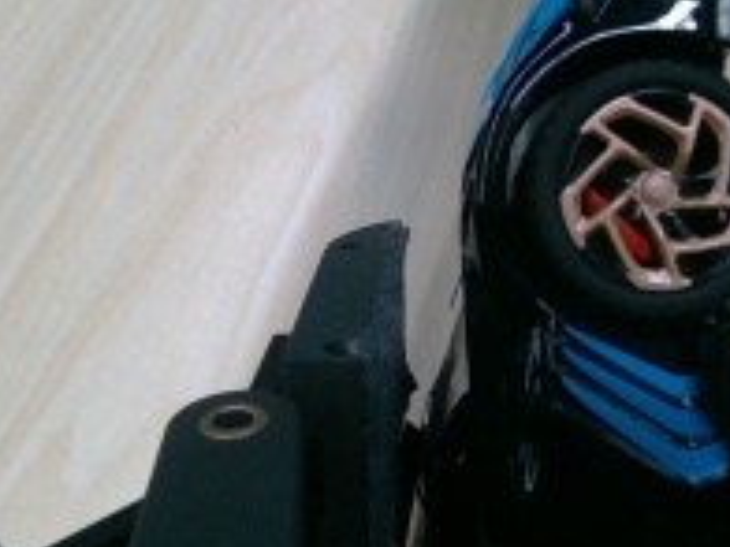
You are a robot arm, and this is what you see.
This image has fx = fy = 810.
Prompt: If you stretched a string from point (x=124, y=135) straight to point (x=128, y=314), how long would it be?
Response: 5.2 centimetres

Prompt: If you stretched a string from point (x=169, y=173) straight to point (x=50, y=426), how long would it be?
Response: 6.6 centimetres

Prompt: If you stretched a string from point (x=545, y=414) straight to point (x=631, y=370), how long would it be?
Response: 0.9 centimetres

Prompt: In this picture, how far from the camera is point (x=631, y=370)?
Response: 7.5 centimetres

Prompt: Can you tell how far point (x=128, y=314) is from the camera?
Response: 19.6 centimetres

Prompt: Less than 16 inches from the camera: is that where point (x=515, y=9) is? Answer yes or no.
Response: yes

